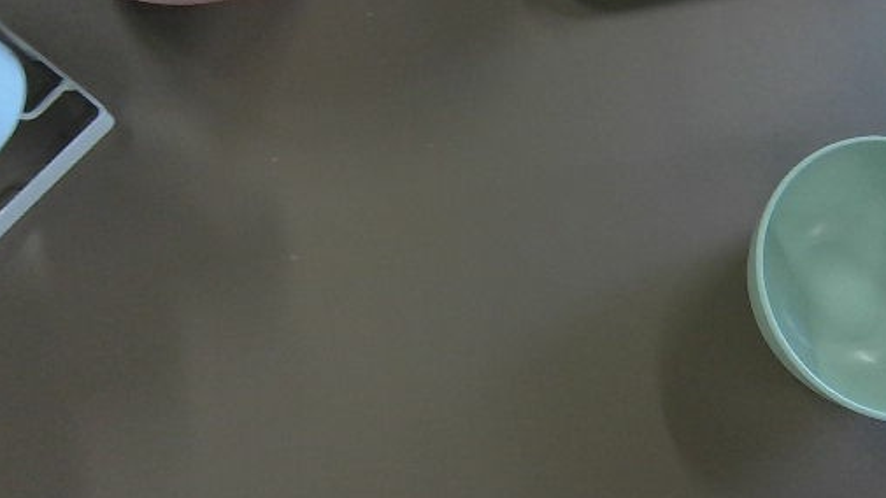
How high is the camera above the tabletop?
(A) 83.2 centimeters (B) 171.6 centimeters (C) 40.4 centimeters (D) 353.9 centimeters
C

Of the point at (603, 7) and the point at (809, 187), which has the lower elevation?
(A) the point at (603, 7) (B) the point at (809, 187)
A

